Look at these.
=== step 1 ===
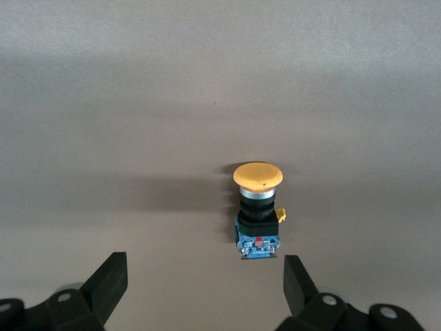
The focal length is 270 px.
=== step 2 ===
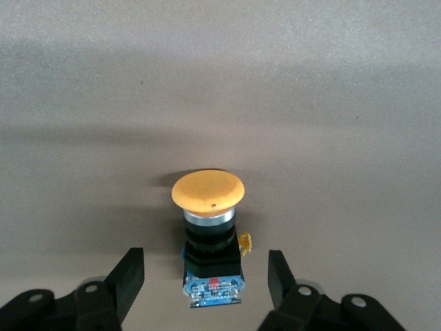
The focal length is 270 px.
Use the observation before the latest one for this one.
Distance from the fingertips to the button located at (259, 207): 6.9 cm.
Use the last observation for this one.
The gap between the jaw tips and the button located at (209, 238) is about 3.2 cm.
